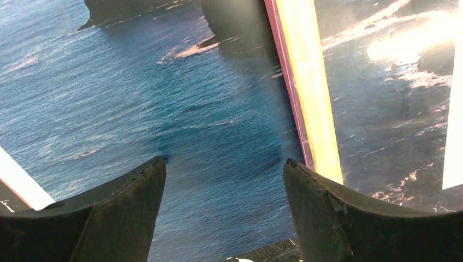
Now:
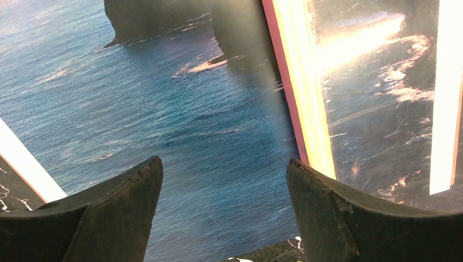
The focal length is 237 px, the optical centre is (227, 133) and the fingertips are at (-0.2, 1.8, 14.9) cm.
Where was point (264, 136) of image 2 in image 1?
[262, 128]
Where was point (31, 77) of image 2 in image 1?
out of view
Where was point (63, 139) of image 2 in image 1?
[40, 135]
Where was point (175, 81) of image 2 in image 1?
[161, 67]
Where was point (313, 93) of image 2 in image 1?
[317, 78]
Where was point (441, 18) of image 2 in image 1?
out of view
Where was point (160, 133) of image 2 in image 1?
[147, 126]
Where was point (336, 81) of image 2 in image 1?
[341, 66]
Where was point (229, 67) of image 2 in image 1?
[221, 51]
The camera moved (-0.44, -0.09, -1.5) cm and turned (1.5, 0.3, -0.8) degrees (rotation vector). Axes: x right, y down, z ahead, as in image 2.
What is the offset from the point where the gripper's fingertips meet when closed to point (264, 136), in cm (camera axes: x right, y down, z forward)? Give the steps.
Match in image 1: (262, 128)
Lens distortion: small
Corrected for the turn = (262, 128) rotated by (-1.5, -0.3, 0.8) degrees = (261, 135)
Disparity in x = 261 - 264 = -3 px, too small to triangulate
Depth ~ 16.3 cm
Right of the camera = (x - centre x) * depth / focal length = (264 - 227) * 16.3 / 237 = 2.5 cm
Down from the camera = (y - centre y) * depth / focal length = (136 - 133) * 16.3 / 237 = 0.2 cm
Offset = (right, down, depth) - fingertips = (2.5, 0.2, 16.3) - (-0.2, 1.8, 14.9) = (2.7, -1.6, 1.4) cm
If I closed now, would that point be between the fingertips? no
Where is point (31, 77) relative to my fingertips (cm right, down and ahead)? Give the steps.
Match in image 1: out of view, so can't triangulate
Depth ~ 13.4 cm
Right of the camera ~ -11.3 cm
Down from the camera ~ -3.2 cm
Offset = (right, down, depth) - fingertips = (-11.3, -3.2, 13.4) - (-0.2, 1.8, 14.9) = (-11.1, -5.0, -1.5) cm
If I closed now, would that point be between the fingertips? no
